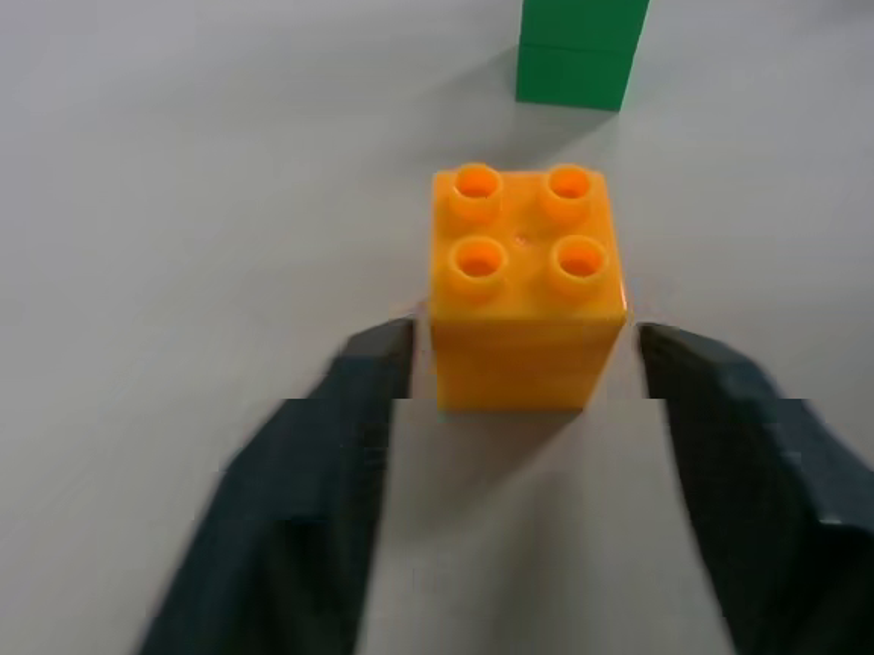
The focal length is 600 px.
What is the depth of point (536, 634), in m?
0.101
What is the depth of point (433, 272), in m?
0.102
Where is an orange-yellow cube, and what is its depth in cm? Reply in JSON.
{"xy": [527, 305], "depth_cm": 9.8}
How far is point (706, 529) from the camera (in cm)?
8.2
